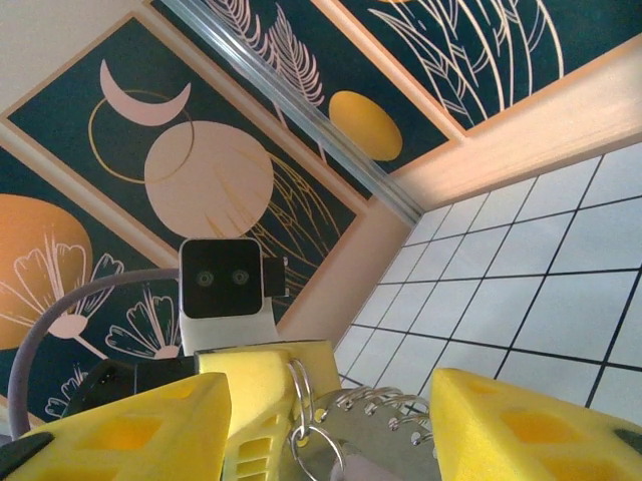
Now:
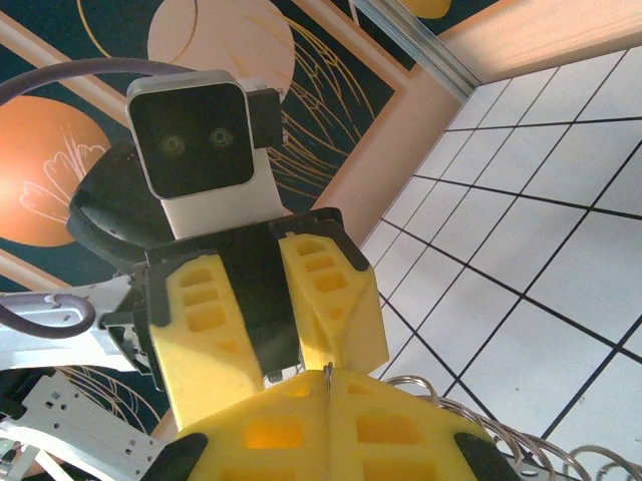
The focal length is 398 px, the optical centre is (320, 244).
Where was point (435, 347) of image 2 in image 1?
hidden
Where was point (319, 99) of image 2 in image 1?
[293, 218]
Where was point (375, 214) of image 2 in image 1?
[345, 321]
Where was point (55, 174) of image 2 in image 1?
[24, 271]
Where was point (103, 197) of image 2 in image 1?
moved
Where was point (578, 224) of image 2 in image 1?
[540, 288]
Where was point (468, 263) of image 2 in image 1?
[451, 337]
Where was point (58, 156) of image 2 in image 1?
[33, 253]
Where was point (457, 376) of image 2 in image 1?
hidden
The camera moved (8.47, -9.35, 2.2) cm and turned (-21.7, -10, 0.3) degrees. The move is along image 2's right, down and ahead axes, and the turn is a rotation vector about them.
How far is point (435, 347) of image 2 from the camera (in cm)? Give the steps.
Same point in image 1: hidden, so can't triangulate
Depth ≈ 43.0 cm
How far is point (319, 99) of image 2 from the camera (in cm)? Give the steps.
Same point in image 1: (293, 218)
Lens distortion: small
With the camera's turn undone = (293, 218) rotated by (21.7, 10, -0.3) degrees = (364, 54)
Disparity in x = 364 − 319 = 45 px
Pixels from centre = 364 − 320 = 44 px
Depth = (focal length × move right − pixels from centre × move ahead) / disparity = (398 × 8.47 − 44 × 2.2) / 45 = (3371.06 − 96.8) / 45 = 3274.26 / 45 = 72.8 cm
